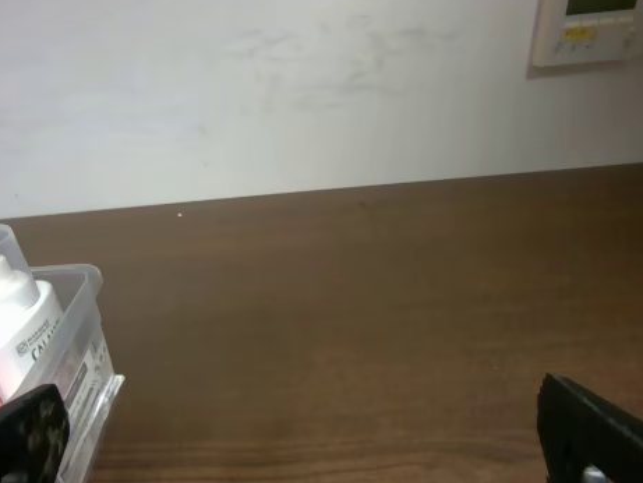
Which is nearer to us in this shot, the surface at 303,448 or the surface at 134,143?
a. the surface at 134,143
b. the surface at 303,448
b.
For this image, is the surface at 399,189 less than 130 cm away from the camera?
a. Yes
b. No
a.
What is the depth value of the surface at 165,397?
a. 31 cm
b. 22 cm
a.
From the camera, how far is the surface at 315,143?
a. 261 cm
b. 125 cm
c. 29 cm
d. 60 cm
d.
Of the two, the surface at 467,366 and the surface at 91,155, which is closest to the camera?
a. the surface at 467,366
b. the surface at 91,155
a.
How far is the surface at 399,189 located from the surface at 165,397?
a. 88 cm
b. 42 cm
b.
